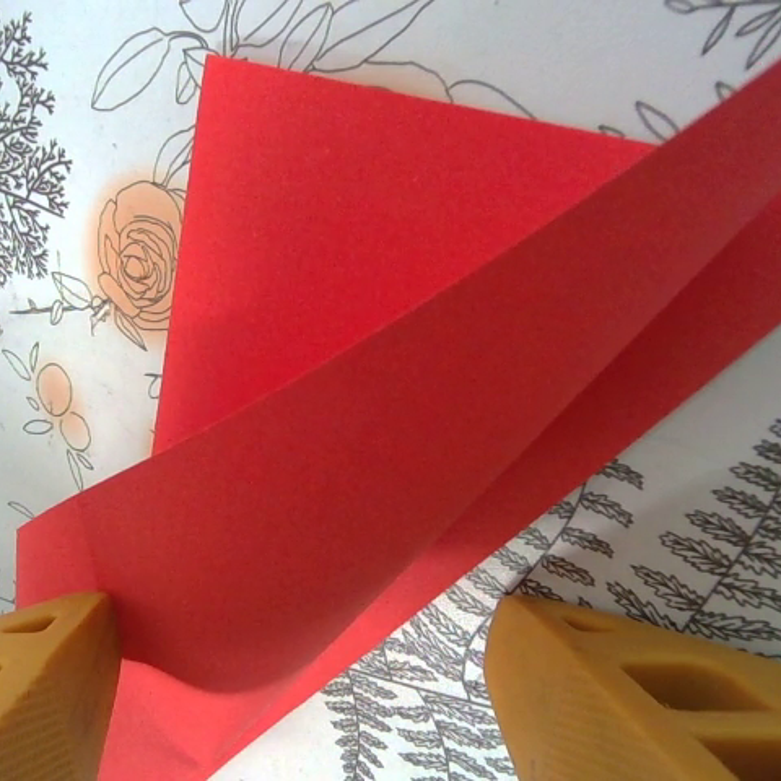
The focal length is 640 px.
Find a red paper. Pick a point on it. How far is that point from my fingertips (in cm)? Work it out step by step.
Where the fingertips would meet: pixel (311, 623), depth ≈ 9.4 cm
Red paper: pixel (388, 353), depth ≈ 7.8 cm
Forward = object depth - fingertip depth = 7.8 - 9.4 = -1.6 cm
Right of the fingertips ≈ 0.9 cm
Down from the fingertips ≈ -3.8 cm
Straight-line distance = √(forward² + right² + down²) = √((-1.6)² + 0.9² + (-3.8)²) = 4.2 cm
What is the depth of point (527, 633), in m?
0.084
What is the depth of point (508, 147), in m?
0.074
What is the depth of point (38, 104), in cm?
11.9
